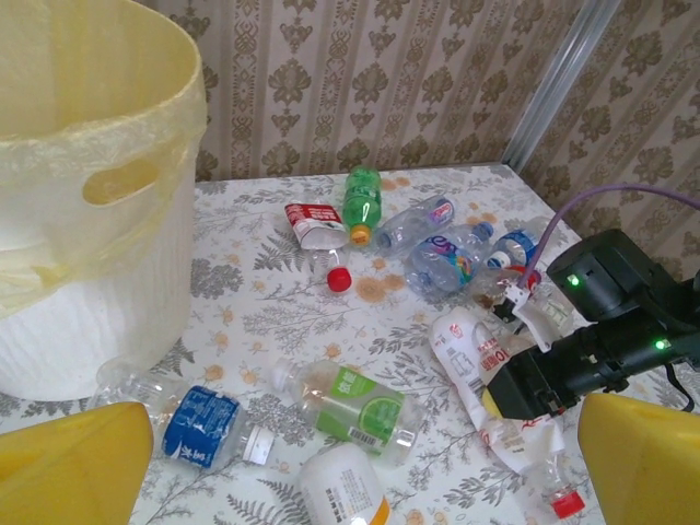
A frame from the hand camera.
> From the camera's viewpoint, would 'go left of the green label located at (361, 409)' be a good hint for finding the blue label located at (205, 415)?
Yes
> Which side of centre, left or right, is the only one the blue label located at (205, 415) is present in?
Left
